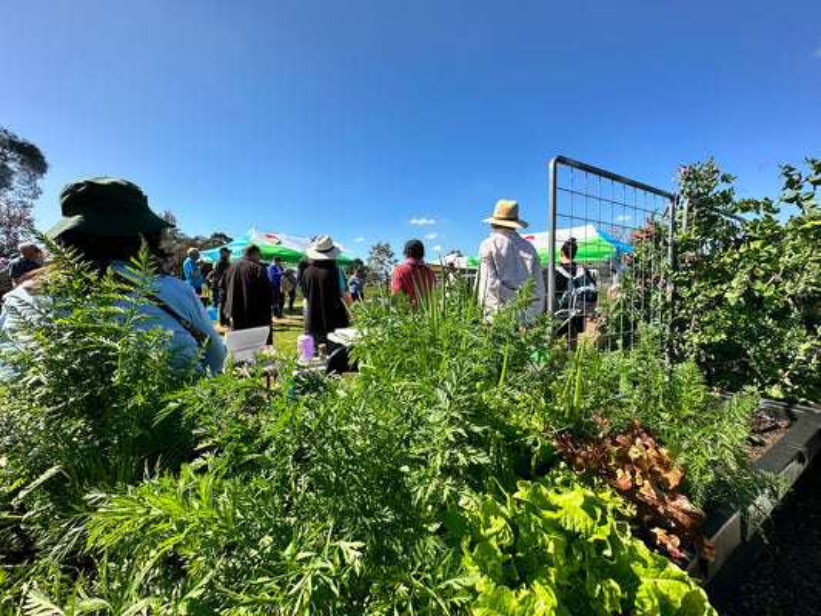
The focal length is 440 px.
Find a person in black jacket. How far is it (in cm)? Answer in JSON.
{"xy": [322, 291], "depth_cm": 437.7}
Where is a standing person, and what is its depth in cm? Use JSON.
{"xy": [509, 264], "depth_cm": 315.2}
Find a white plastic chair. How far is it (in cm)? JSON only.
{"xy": [245, 344], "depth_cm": 278.1}
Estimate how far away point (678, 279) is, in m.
3.182
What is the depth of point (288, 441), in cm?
108.8
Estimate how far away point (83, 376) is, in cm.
126.2
